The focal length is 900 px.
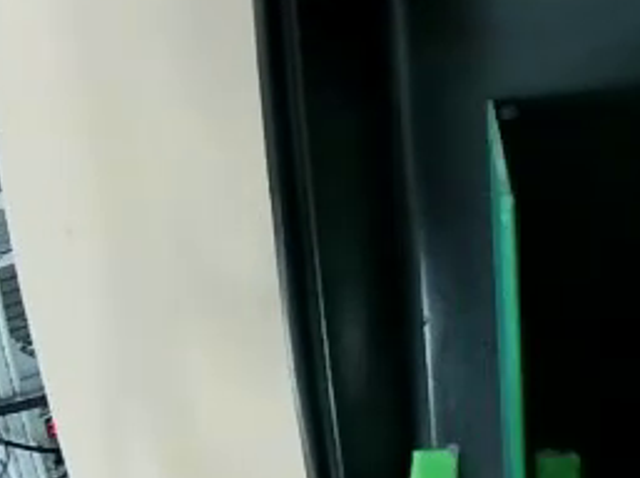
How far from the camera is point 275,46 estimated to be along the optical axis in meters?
0.185

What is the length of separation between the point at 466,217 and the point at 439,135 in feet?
0.062

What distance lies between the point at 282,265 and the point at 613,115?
0.081 m

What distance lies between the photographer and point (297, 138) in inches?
7.48

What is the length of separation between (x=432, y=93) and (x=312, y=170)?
0.101 feet

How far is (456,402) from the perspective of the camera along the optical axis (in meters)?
0.213

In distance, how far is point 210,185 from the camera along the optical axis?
289mm

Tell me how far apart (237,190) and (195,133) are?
0.090 feet

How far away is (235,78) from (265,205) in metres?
0.038

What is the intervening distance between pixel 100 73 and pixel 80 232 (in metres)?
0.091

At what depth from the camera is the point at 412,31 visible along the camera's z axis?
192 mm

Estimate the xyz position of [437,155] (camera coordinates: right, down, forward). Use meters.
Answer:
(0.026, -0.018, 0.196)

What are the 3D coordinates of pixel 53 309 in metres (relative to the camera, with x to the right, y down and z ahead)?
(-0.147, 0.038, 0.476)

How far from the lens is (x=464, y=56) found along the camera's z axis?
181 millimetres

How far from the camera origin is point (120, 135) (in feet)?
1.112

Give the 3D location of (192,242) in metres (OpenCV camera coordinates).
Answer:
(-0.045, 0.001, 0.310)

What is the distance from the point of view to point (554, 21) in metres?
0.159

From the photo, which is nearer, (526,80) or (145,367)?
(526,80)

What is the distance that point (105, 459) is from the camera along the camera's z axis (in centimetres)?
47.8

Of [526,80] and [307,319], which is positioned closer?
[526,80]

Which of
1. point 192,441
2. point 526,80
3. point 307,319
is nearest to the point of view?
point 526,80

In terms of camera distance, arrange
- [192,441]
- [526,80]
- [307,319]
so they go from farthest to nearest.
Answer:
1. [192,441]
2. [307,319]
3. [526,80]
